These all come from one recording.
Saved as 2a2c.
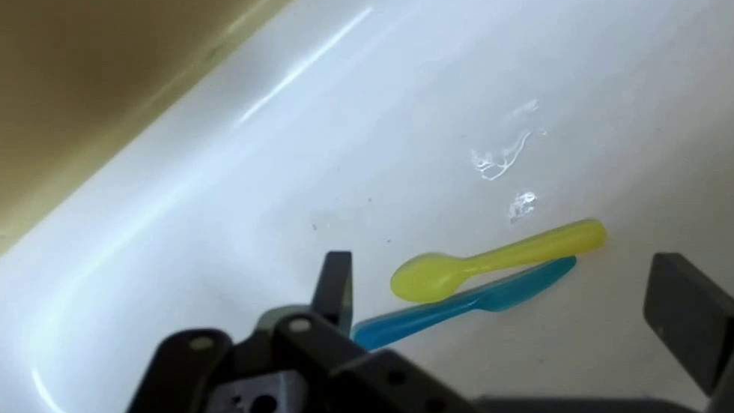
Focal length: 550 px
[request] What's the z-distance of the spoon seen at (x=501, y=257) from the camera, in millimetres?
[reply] Approx. 390mm.
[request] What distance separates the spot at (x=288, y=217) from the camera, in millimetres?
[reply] Approx. 367mm.
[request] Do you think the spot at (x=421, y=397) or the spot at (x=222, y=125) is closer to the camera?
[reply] The spot at (x=421, y=397).
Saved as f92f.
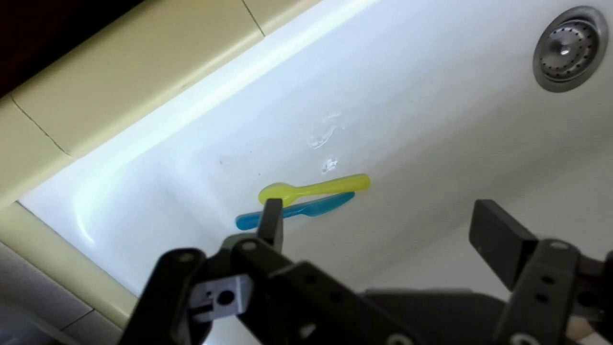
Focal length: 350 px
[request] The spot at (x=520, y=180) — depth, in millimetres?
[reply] Approx. 544mm.
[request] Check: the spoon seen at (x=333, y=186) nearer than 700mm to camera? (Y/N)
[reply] Y.
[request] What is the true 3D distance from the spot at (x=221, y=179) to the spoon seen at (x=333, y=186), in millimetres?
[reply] Approx. 155mm.
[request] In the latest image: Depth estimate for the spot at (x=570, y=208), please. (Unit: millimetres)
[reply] Approx. 557mm.
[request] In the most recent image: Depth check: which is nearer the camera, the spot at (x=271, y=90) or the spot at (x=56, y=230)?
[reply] The spot at (x=56, y=230).
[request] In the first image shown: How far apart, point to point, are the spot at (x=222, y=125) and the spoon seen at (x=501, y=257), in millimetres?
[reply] Approx. 209mm.
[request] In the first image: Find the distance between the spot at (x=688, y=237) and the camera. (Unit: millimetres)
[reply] Approx. 398mm.
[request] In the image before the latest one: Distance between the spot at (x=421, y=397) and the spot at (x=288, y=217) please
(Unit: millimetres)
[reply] Approx. 288mm.
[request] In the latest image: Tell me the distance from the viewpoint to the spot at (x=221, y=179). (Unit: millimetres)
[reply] Approx. 464mm.
